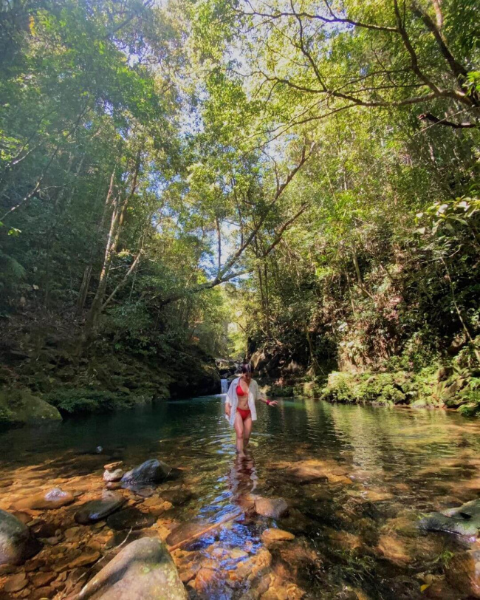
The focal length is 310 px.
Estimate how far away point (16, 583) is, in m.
2.45
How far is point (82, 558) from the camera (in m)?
2.79
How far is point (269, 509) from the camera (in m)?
3.59
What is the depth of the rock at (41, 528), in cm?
336.4
